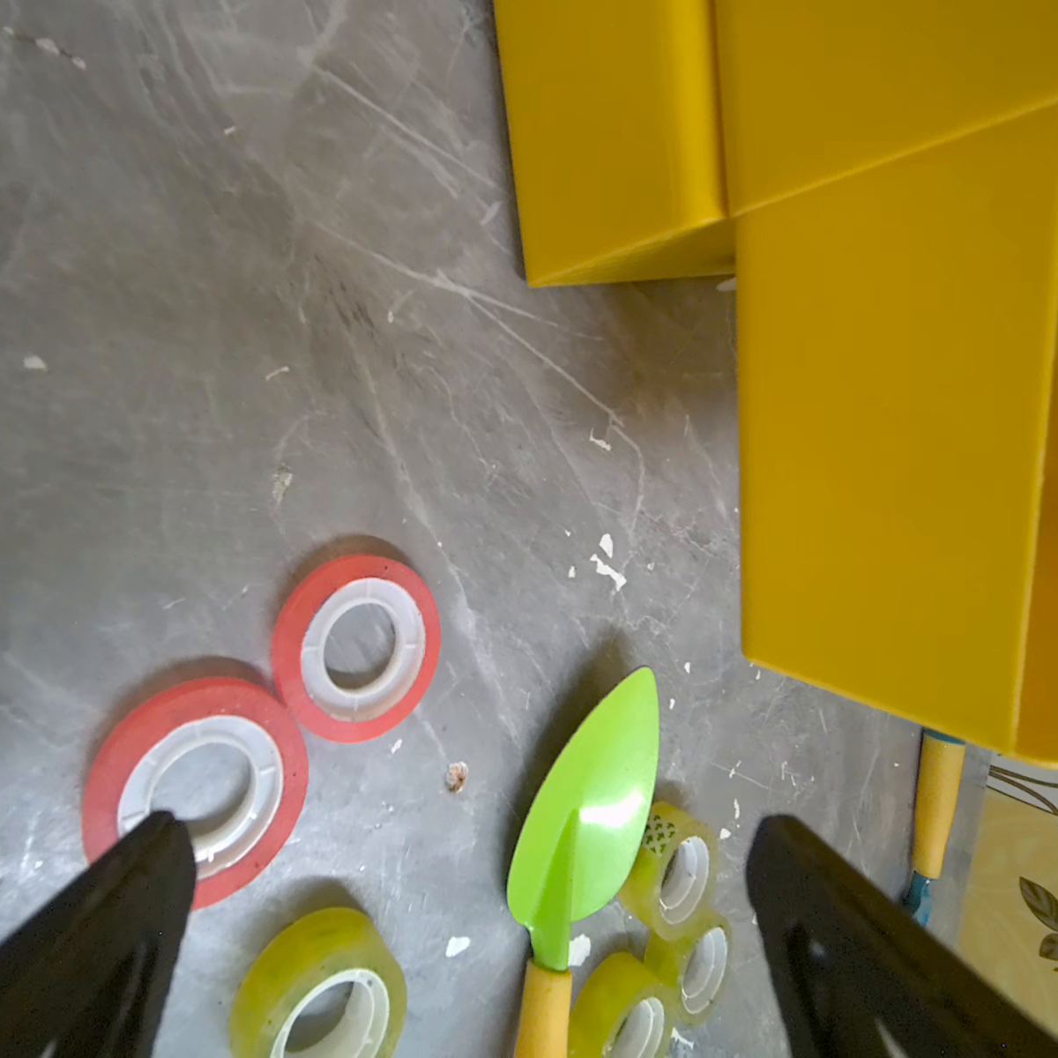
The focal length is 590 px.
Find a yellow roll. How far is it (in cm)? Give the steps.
Location: (331, 949)
Edges: (242, 983), (404, 983)
Apparent size = 404 − 242 = 162 px
Actual size ≈ 4.7 cm
Depth = focal length × actual size / apparent size = 590 × 4.7 / 162 = 17.1 cm
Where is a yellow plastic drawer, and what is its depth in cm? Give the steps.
Location: (965, 295)
Edges: (942, 730), (979, 131)
Apparent size = √((979 − 942)² + (730 − 131)²) = 600 px
Actual size ≈ 11.0 cm
Depth = focal length × actual size / apparent size = 590 × 11.0 / 600 = 10.8 cm
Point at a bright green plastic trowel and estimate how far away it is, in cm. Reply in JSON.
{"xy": [584, 828], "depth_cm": 24.3}
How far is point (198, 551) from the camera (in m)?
0.155
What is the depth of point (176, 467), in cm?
15.1
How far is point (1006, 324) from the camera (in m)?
0.106
